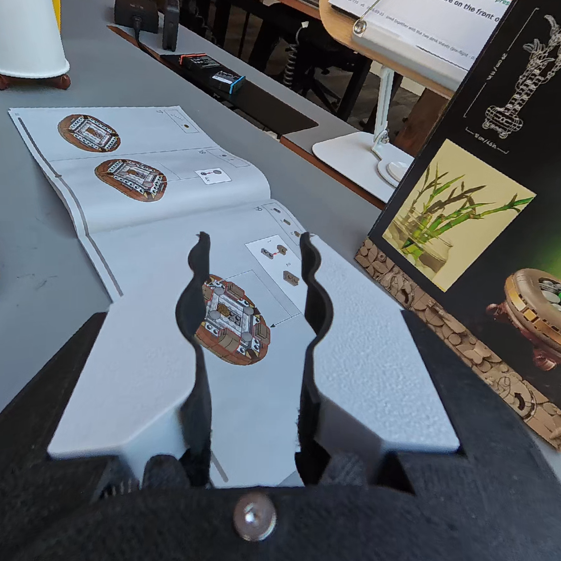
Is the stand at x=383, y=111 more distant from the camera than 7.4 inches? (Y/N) Y
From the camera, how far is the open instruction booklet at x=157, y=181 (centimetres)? 28.0 centimetres
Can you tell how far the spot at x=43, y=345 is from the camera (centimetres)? 18.5 centimetres
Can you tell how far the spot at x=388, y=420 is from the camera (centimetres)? 6.9 centimetres
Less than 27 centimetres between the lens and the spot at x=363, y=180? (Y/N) N
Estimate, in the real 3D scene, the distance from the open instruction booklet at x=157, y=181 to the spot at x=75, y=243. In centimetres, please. 8.1 centimetres
